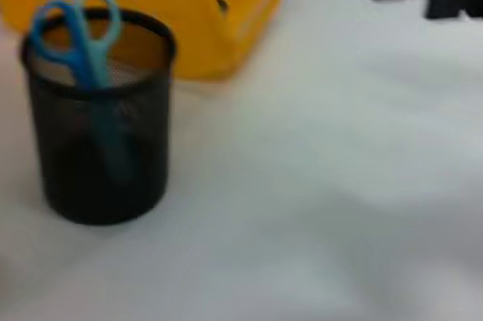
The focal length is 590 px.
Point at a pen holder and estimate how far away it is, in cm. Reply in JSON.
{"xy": [101, 139], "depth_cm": 31.4}
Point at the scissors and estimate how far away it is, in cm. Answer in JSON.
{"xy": [85, 57], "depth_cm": 32.8}
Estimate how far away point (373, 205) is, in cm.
38.0
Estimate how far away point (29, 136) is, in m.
0.40
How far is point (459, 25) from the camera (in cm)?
56.8
